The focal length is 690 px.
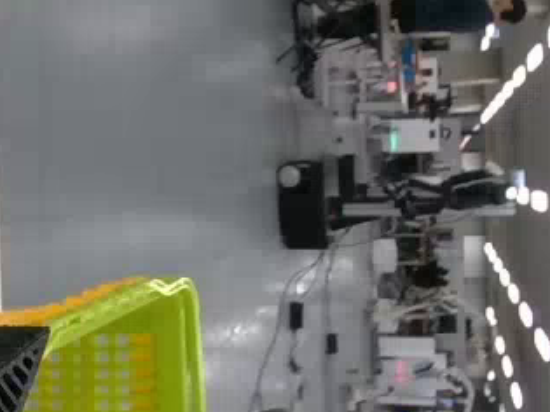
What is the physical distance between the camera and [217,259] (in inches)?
133.94

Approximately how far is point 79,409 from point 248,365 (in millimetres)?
3480

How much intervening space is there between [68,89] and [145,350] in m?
1.728

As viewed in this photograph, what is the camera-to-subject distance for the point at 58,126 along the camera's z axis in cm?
202.5

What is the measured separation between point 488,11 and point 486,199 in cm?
201.7

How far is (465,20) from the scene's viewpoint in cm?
563.0

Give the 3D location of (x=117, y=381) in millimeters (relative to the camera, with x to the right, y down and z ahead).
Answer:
(-115, 128, 515)

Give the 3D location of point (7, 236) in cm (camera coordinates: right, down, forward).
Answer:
(-68.9, 7.7, 179.0)

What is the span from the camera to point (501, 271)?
893.0cm

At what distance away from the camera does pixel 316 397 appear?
19.238ft

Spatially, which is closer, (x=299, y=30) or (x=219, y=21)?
(x=219, y=21)

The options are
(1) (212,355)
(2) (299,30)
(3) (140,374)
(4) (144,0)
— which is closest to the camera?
(3) (140,374)

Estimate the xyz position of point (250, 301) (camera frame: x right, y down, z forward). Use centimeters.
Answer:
(-13.7, 53.9, 397.6)

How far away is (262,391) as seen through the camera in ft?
13.778

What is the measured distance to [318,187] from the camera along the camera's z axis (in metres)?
4.535

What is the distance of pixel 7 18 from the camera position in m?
1.785

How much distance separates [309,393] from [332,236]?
4.710 ft

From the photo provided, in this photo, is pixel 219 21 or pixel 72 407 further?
pixel 219 21

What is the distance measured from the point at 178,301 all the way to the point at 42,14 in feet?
5.515

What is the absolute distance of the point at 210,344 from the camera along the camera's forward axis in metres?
3.302

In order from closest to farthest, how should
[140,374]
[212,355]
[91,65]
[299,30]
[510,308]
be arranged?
[140,374] < [91,65] < [212,355] < [299,30] < [510,308]

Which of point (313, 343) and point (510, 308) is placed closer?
point (313, 343)

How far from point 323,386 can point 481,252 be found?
12.464 ft
